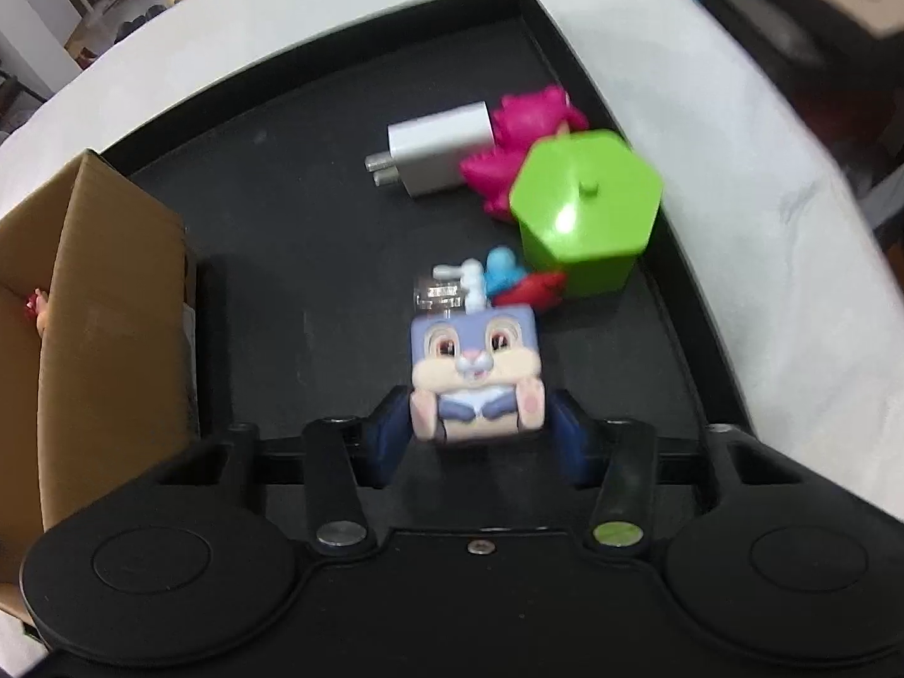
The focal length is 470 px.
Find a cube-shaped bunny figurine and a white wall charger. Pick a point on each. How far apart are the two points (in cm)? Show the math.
Cube-shaped bunny figurine: at (475, 373), depth ~ 13.4 cm
White wall charger: at (436, 156), depth ~ 20.0 cm
Gap across the image ~ 8.4 cm
Depth gap = 20.0 - 13.4 = 6.6 cm
Total distance = sqrt(gap across the image**2 + depth gap**2) = sqrt(8.4**2 + 6.6**2) = 10.7 cm
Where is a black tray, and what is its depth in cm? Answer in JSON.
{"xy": [290, 247], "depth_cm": 22.8}
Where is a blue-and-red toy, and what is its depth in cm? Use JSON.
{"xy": [517, 279], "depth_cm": 16.9}
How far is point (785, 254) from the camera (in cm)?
18.1
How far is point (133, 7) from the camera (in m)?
1.537
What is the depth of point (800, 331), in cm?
16.7
